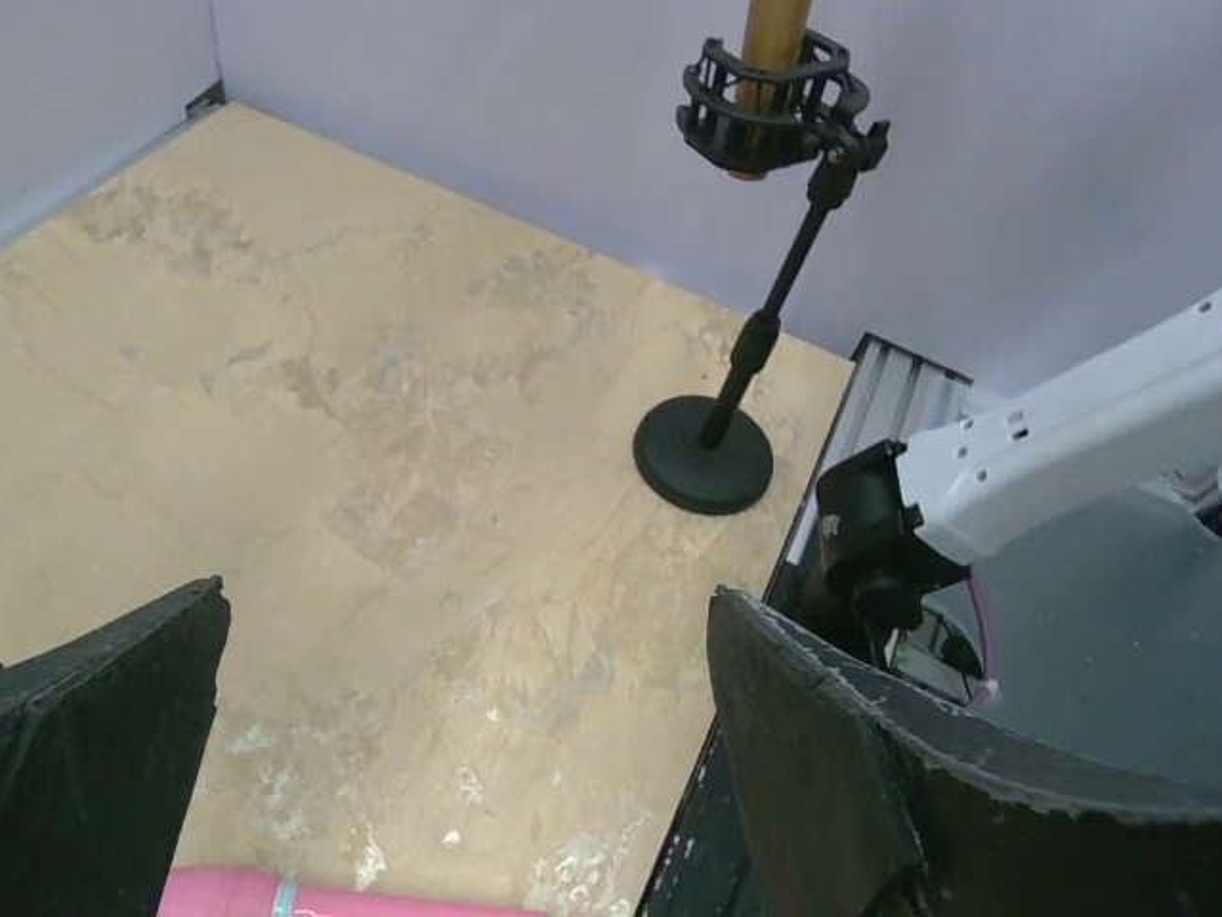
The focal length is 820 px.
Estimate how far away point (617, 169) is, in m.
0.75
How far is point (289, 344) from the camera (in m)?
0.68
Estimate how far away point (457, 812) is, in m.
0.47
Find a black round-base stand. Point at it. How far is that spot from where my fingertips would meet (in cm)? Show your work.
Where the fingertips would meet: at (468, 601), depth ≈ 14.8 cm
Black round-base stand: at (705, 478), depth ≈ 61.9 cm
Ahead = object depth - fingertip depth = 61.9 - 14.8 = 47.1 cm
Right of the fingertips ≈ 15.3 cm
Down from the fingertips ≈ -1.5 cm
Total distance = √(ahead² + right² + down²) = √(47.1² + 15.3² + (-1.5)²) = 49.5 cm
